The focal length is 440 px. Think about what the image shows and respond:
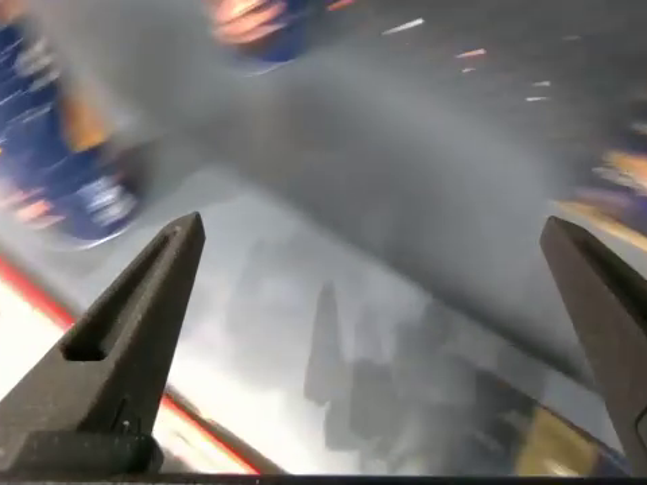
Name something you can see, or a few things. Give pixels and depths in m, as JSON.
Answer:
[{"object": "blue can", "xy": [92, 135], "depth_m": 0.236}]

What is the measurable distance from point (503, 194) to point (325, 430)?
0.682 feet

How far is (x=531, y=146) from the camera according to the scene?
335 mm

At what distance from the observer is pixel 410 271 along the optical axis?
0.295m

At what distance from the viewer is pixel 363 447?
24.7 cm

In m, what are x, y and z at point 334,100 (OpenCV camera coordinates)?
(0.010, -0.117, 0.359)

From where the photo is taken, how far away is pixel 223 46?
0.387m

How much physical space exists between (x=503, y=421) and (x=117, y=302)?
24.0cm

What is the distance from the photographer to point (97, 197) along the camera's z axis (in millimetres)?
255

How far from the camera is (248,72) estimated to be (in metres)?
0.374

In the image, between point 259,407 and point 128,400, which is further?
point 259,407

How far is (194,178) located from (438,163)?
0.599 ft

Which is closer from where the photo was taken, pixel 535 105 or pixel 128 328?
pixel 128 328

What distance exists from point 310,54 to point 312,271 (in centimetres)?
20.2

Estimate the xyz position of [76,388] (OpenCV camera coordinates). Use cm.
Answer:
(-3.9, 2.3, 7.2)

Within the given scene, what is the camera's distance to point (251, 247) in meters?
0.301

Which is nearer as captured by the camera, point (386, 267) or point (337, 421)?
point (337, 421)

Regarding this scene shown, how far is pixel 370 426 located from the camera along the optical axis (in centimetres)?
25.2
